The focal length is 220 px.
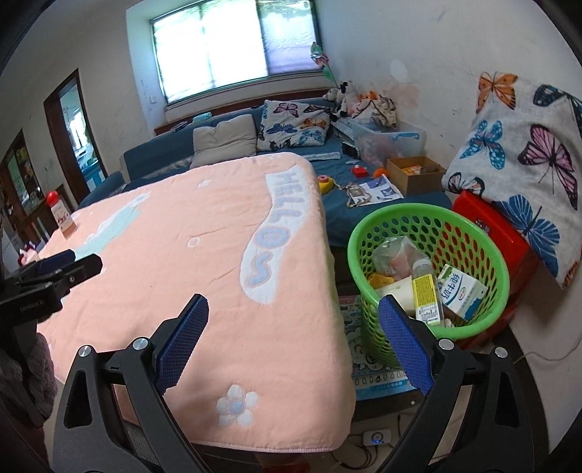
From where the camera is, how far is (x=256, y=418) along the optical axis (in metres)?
0.152

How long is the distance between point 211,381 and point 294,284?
0.152 metres

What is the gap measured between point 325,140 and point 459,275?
1.732 m

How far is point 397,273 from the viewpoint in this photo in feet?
1.287

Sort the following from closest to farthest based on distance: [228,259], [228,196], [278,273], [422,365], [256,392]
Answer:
[422,365] → [256,392] → [278,273] → [228,259] → [228,196]

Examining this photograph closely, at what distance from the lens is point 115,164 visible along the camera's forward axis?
1894 mm

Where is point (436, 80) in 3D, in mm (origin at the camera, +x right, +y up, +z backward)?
(685, 737, -715)

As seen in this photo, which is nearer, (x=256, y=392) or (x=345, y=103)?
(x=256, y=392)

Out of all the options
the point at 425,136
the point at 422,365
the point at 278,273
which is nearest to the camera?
the point at 422,365

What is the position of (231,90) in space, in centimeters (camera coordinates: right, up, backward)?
(-73.2, 170.2, -218.1)

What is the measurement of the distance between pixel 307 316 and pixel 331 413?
110 millimetres

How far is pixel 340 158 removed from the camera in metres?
1.354

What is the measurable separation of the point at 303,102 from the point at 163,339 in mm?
2141

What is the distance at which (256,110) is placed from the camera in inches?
70.63

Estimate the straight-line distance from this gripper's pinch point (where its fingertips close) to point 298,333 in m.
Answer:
0.112

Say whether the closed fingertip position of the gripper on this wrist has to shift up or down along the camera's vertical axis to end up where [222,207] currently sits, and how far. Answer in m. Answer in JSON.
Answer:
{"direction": "up", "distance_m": 0.093}

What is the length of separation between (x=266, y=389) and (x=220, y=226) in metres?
0.296

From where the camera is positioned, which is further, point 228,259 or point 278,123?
point 278,123

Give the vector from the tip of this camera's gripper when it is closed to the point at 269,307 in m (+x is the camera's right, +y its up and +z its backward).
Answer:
(-0.028, -0.047, -0.120)

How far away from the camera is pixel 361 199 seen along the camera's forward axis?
0.955 metres

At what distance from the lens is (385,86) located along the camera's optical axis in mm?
1187

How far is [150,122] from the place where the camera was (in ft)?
6.024

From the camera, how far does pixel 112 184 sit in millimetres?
1671

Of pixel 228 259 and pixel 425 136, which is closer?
pixel 228 259

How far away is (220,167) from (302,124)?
131.5 cm

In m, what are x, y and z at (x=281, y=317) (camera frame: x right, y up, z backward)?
(-0.013, -0.091, -0.237)

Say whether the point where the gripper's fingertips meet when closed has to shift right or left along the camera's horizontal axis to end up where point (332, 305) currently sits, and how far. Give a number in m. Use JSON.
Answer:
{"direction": "right", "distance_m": 0.044}
